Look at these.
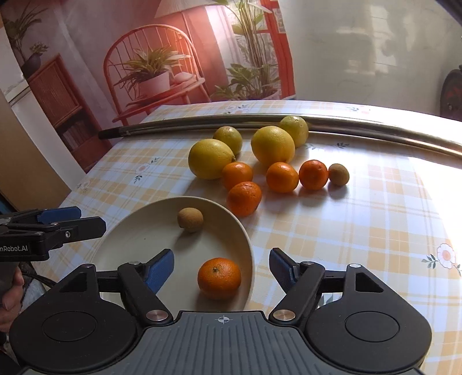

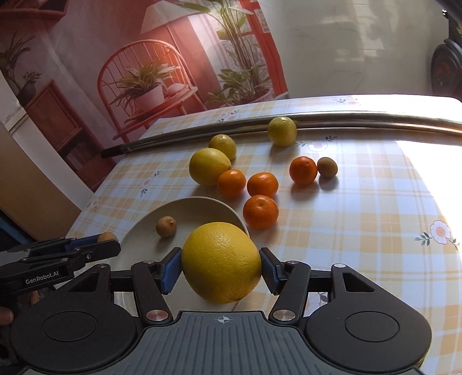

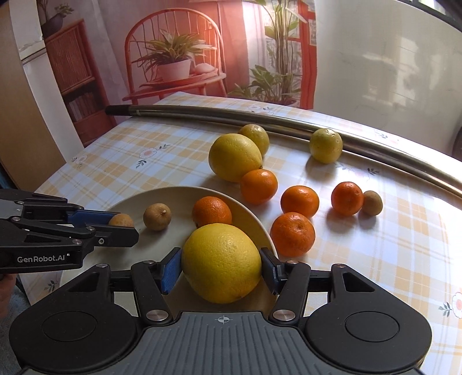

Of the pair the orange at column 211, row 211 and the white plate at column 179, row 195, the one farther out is the white plate.
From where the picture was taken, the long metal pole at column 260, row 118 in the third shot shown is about 32.7 cm away.
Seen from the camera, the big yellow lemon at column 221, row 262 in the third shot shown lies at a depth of 11.1 cm.
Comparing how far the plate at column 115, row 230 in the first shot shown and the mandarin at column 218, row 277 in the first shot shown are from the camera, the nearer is the mandarin.
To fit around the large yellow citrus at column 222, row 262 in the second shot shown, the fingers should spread 4.5 cm.
